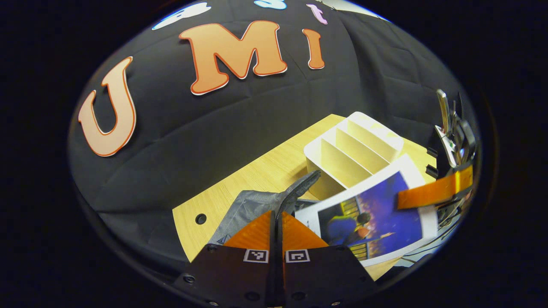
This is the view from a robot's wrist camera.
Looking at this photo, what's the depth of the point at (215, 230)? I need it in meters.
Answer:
0.396 meters
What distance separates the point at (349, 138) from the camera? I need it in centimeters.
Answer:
39.3 centimeters
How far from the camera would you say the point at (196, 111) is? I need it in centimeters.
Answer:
34.0 centimeters
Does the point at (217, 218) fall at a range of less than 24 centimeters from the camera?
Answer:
no
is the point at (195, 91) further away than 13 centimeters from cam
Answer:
yes
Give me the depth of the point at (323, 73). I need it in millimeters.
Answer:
569 millimeters
